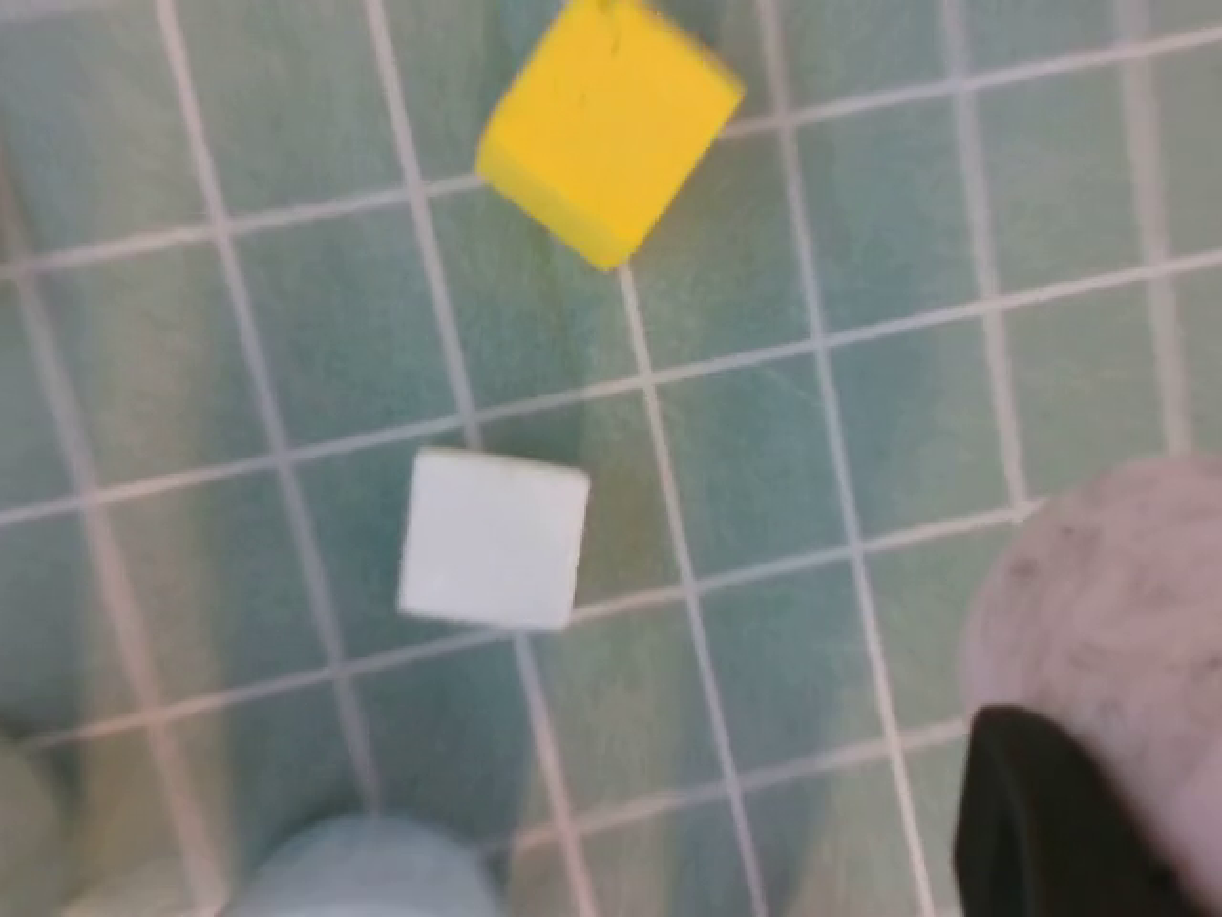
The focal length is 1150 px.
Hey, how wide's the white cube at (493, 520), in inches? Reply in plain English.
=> The white cube at (493, 520) has a width of 1.3 inches.
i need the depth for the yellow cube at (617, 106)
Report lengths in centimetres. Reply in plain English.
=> The yellow cube at (617, 106) sits 20.2 centimetres from the camera.
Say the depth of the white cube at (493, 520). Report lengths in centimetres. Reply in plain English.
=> The white cube at (493, 520) has a depth from the camera of 21.8 centimetres.
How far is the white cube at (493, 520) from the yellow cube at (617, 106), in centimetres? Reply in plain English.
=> As the crow flies, the white cube at (493, 520) to the yellow cube at (617, 106) is 7.8 centimetres.
